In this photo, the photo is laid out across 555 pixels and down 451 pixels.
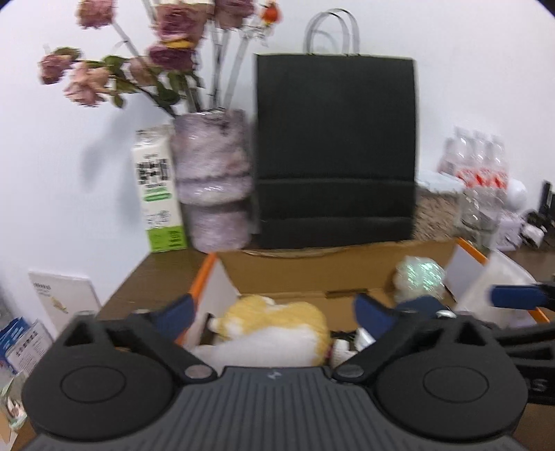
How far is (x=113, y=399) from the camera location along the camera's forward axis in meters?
0.041

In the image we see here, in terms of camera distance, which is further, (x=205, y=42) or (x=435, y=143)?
(x=435, y=143)

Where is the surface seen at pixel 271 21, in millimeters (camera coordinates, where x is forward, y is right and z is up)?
(214, -5, 231)

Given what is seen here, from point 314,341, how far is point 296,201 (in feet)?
0.857

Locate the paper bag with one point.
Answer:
[335,149]

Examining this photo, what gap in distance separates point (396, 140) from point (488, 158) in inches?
11.86

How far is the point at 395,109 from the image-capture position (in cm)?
32.8

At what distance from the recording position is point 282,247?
1.401 ft

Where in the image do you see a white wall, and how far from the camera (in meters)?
[468, 69], 0.363 meters

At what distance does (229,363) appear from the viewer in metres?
0.136

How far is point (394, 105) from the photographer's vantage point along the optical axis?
0.326 metres

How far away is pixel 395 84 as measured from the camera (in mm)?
311

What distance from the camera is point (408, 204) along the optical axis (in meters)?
0.385

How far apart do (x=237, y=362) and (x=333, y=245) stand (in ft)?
1.026

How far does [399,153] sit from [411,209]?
0.318 feet

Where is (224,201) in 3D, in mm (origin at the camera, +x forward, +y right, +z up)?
(399, -79, 49)

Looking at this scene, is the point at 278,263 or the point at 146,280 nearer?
the point at 278,263

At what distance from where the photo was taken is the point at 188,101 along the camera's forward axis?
0.338 m

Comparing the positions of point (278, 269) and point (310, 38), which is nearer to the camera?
point (278, 269)
